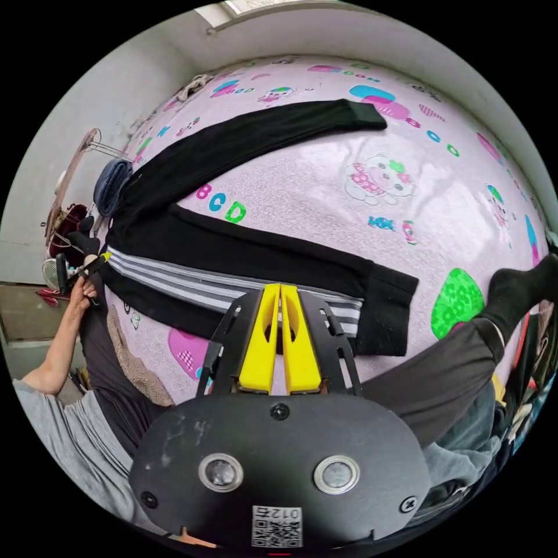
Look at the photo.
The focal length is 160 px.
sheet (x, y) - column 372, row 232
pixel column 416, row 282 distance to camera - 19 centimeters
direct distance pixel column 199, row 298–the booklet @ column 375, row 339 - not in the image
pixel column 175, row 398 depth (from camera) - 33 centimeters
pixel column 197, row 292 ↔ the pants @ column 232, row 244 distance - 12 centimeters
